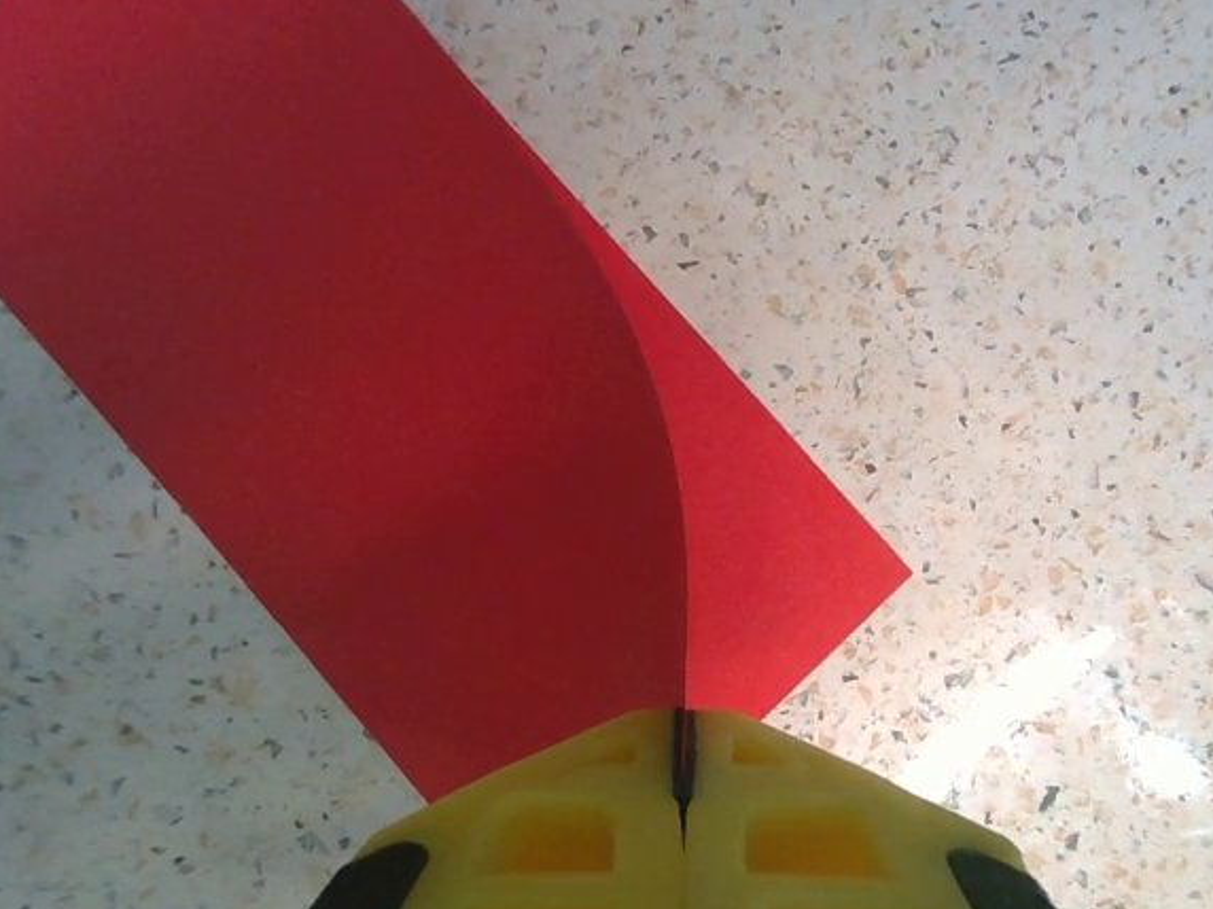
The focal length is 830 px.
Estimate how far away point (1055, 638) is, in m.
0.163
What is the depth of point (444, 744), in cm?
14.8
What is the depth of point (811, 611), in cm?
15.9
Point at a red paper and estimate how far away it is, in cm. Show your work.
Pixel: (446, 429)
Opposite edges: (192, 514), (561, 185)
Apparent size = sqrt((561 - 192)^2 + (514 - 185)^2) = 494 px
Actual size ≈ 9.4 cm
Depth = focal length * actual size / apparent size = 830 * 9.4 / 494 = 15.8 cm
